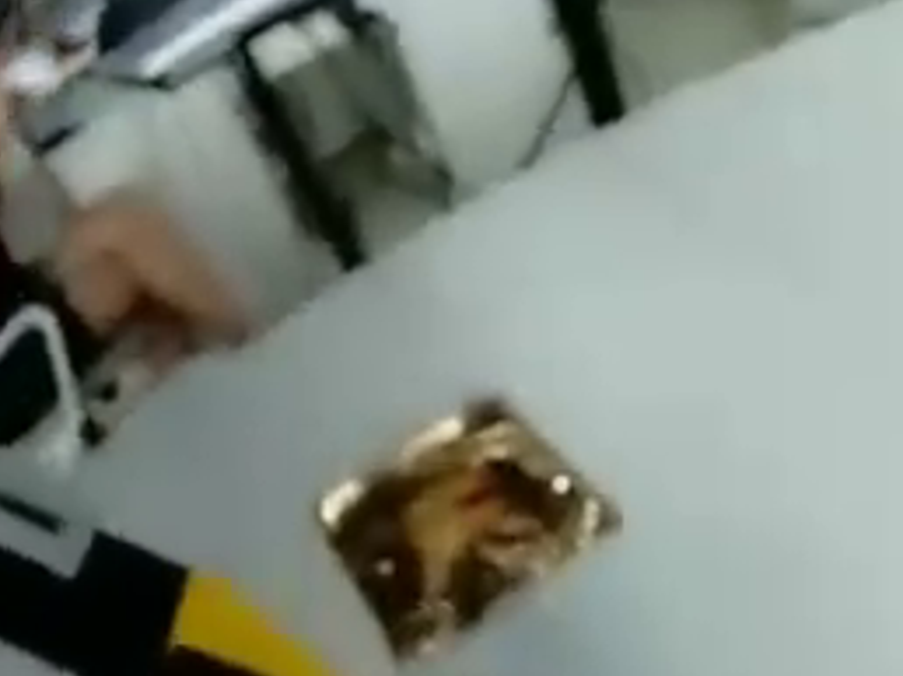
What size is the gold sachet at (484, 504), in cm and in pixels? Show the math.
Actual size ≈ 6.1 cm
Endpoints: (359, 588), (557, 456)
Size in pixels = √((557 − 359)² + (588 − 456)²) = 238 px
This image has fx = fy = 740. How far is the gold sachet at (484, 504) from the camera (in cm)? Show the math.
Distance from the camera = focal length × actual size ÷ size in pixels = 740 × 6.1 ÷ 238 = 19.0 cm
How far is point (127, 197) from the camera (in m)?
1.203
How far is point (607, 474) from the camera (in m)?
0.185
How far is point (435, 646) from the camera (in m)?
0.162
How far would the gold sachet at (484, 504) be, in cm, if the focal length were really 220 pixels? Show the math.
Distance from the camera = focal length × actual size ÷ size in pixels = 220 × 6.1 ÷ 238 = 5.6 cm
